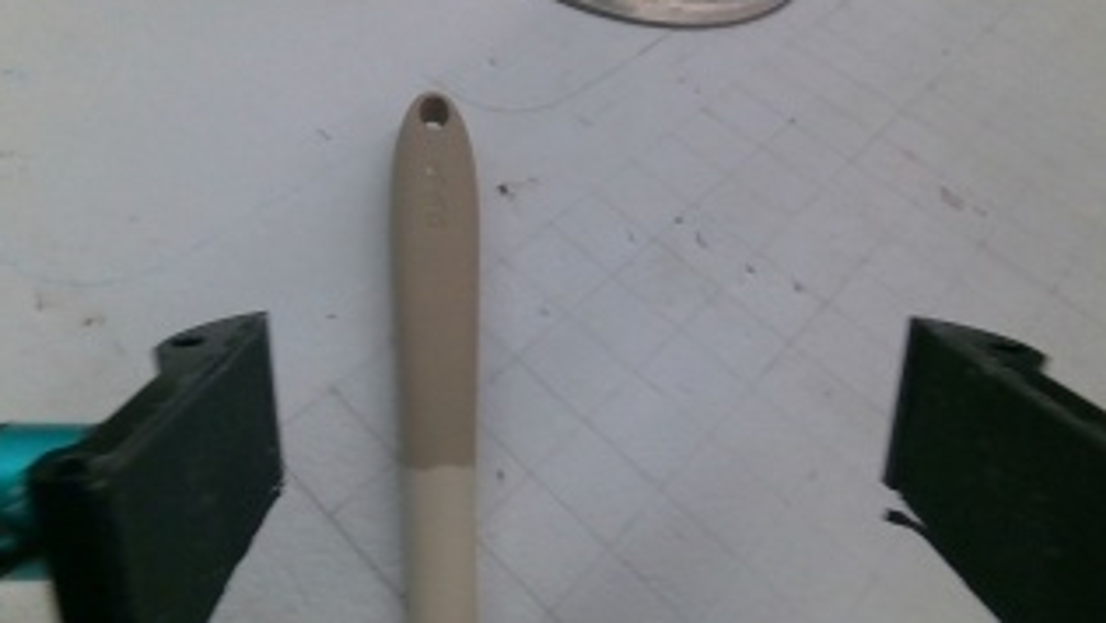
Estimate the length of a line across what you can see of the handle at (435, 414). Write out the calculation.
True size: about 1.8 cm
Opposite edges: (402, 415), (479, 414)
Size in pixels = sqrt((479 - 402)^2 + (415 - 414)^2) = 77 px
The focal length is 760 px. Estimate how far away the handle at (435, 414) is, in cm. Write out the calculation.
Distance = focal length * true size / size in pixels = 760 * 1.8 / 77 = 17.8 cm
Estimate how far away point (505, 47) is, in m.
0.262
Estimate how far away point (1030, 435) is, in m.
0.074
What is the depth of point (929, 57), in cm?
28.8
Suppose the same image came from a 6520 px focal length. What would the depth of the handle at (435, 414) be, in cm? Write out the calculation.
Distance = focal length * true size / size in pixels = 6520 * 1.8 / 77 = 152.4 cm
